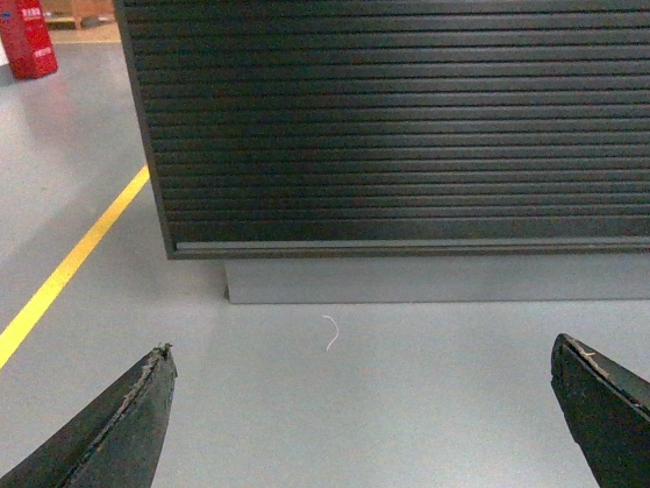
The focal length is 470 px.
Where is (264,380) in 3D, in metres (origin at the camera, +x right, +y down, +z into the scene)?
(-0.110, 0.248, 0.847)

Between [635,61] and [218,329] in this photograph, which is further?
[218,329]

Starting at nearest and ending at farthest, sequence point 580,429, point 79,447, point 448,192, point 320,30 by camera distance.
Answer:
point 79,447, point 580,429, point 320,30, point 448,192

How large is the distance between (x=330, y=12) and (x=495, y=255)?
21.05 inches

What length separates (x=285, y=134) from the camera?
78.7 centimetres

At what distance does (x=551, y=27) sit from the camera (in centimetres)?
70.8

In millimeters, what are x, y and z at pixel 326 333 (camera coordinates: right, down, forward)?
(2, 183, 953)

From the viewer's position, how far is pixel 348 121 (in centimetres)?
77.7

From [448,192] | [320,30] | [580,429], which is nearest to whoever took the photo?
[580,429]

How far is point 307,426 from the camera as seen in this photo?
29.89 inches

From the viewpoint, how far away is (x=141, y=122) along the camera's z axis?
0.775m

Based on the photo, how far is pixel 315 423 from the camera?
766 millimetres

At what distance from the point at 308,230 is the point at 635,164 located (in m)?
0.586

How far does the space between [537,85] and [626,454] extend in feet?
2.576

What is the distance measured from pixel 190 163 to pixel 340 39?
0.327 meters

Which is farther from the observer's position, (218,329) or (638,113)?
(218,329)

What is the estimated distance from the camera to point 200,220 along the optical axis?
868mm

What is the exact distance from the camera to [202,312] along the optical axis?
101.2 centimetres

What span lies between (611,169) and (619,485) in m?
0.879

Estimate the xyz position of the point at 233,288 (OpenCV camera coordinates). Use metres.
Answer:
(-0.200, 0.096, 1.011)

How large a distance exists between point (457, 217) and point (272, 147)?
1.178 feet

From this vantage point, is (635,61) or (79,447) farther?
(635,61)

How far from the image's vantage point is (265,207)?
33.65 inches
